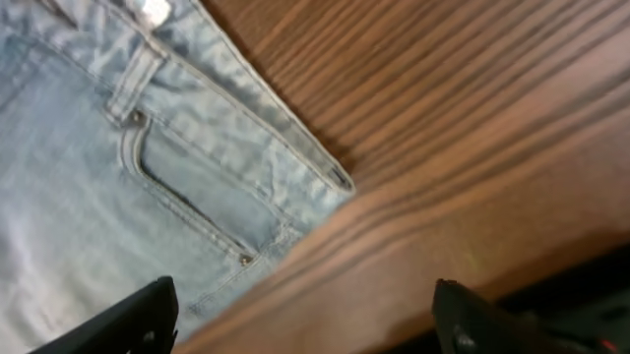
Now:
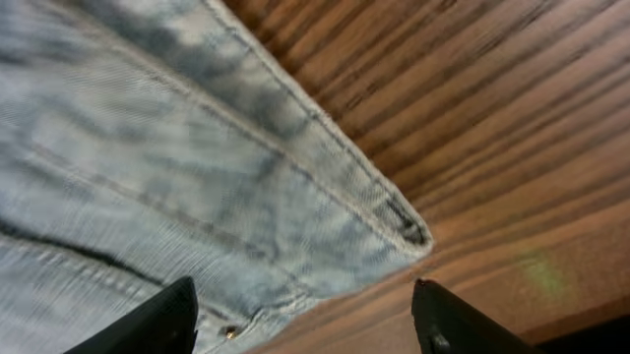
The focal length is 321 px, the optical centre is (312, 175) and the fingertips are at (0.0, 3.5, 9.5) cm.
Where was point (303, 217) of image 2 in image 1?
[285, 169]
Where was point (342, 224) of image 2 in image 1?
[303, 172]
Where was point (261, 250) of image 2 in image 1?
[265, 191]
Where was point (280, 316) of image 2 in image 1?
[275, 247]
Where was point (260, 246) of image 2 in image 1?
[265, 189]
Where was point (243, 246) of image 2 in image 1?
[256, 188]
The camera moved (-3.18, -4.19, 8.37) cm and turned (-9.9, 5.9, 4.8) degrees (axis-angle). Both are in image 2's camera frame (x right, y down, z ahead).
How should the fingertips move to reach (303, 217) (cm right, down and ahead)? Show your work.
Match in image 1: (285, 169)
Lens distortion: small
With the camera's turn undone = (285, 169) rotated by (9.9, -5.9, -4.8) degrees = (248, 116)
Parallax in y = 116 - 217 = -101 px
Pixels from centre = 116 - 175 = -59 px
Depth = (focal length * move down - pixels from centre * move ahead) / parallax = (321 * (-4.19) - (-59) * 8.37) / (-101) = (-1344.99 - (-493.83)) / (-101) = -851.16 / (-101) = 8.4 cm
Right of the camera = (x - centre x) * depth / focal length = (303 - 312) * 8.4 / 321 = -0.2 cm
Down from the camera = (y - centre y) * depth / focal length = (217 - 175) * 8.4 / 321 = 1.1 cm
From the fingertips = (right, down, depth) - fingertips = (-0.2, 1.1, 8.4) - (0.0, 3.5, 9.5) = (-0.2, -2.4, -1.1) cm
Between the fingers? no
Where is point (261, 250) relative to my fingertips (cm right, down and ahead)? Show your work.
Match in image 1: (265, 191)
Lens distortion: small
With the camera's turn undone = (265, 191) rotated by (9.9, -5.9, -4.8) degrees = (229, 141)
Parallax in y = 141 - 250 = -109 px
Pixels from centre = 141 - 175 = -34 px
Depth = (focal length * move down - pixels from centre * move ahead) / parallax = (321 * (-4.19) - (-34) * 8.37) / (-109) = (-1344.99 - (-284.58)) / (-109) = -1060.41 / (-109) = 9.7 cm
Right of the camera = (x - centre x) * depth / focal length = (261 - 312) * 9.7 / 321 = -1.5 cm
Down from the camera = (y - centre y) * depth / focal length = (250 - 175) * 9.7 / 321 = 2.3 cm
From the fingertips = (right, down, depth) - fingertips = (-1.5, 2.3, 9.7) - (0.0, 3.5, 9.5) = (-1.5, -1.2, 0.2) cm
Between the fingers? maybe
